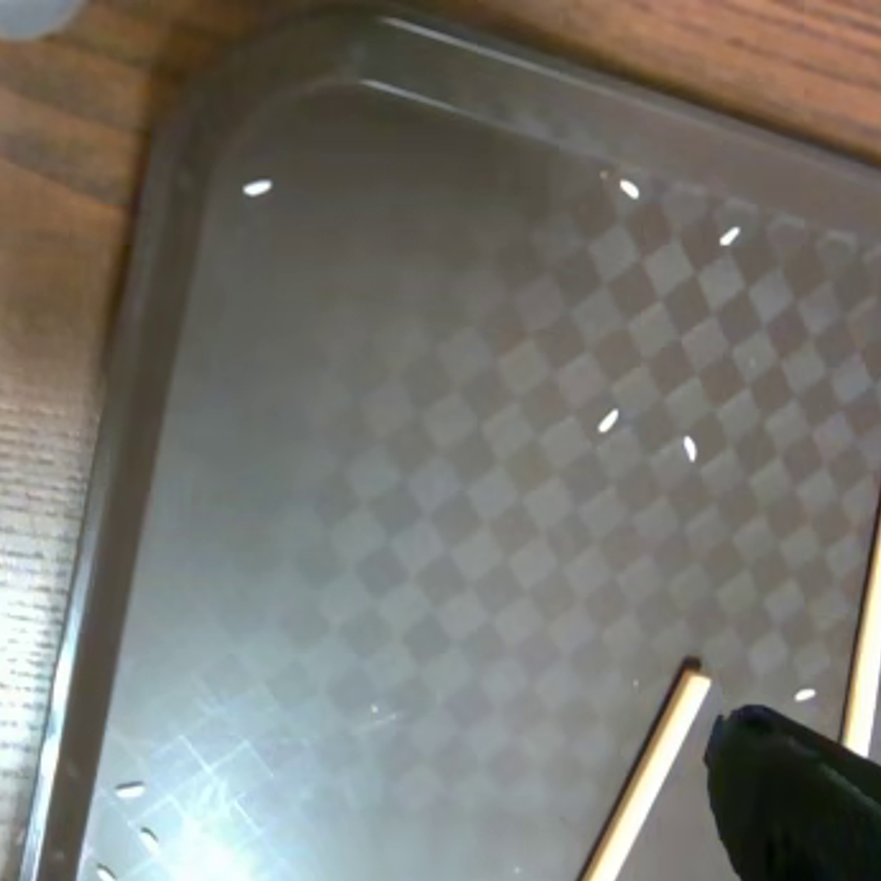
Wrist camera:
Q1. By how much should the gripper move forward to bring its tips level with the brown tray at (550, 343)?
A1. Estimated 14.4 centimetres.

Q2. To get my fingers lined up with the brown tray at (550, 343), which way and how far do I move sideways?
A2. Looks like 6.2 centimetres to the right.

